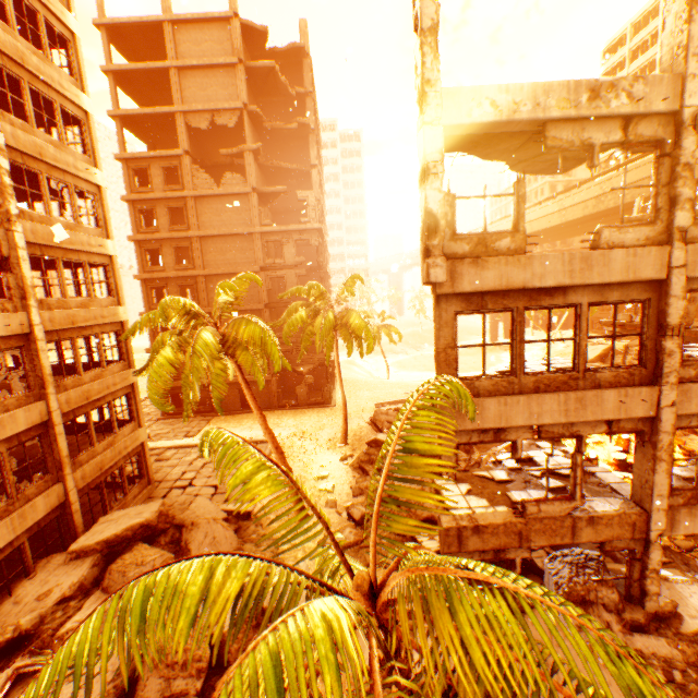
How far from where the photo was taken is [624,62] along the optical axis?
49.8 m

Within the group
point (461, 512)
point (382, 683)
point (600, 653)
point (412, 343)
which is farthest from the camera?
point (412, 343)

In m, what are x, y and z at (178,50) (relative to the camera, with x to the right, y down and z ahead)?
(-13.06, -22.82, 26.70)

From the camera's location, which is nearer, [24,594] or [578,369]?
[578,369]

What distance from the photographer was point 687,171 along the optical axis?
22.7 feet

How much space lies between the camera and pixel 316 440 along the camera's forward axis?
23734 mm

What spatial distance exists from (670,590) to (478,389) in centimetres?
803

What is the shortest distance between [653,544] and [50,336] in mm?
19013

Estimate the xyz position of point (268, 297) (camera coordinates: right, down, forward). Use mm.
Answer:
(-7214, -4662, 31406)

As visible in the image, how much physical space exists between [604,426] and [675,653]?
211 inches

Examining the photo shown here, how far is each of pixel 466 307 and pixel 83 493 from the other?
1549 centimetres

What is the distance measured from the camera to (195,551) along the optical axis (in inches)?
449

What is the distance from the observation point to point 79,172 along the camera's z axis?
46.7ft

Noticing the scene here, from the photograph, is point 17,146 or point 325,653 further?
point 17,146

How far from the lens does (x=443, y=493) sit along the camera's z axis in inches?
370

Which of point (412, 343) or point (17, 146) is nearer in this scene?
point (17, 146)

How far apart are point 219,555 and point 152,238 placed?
31390 millimetres

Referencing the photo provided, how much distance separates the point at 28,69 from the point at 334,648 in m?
18.9

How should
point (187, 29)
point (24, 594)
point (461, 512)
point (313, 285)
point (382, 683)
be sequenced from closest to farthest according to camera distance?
point (382, 683) → point (461, 512) → point (24, 594) → point (313, 285) → point (187, 29)

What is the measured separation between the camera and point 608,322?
17766 millimetres

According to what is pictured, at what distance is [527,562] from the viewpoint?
10422 mm

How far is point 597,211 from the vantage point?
1361 inches

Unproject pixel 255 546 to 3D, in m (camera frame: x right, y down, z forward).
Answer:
(-3.50, 7.43, 13.10)
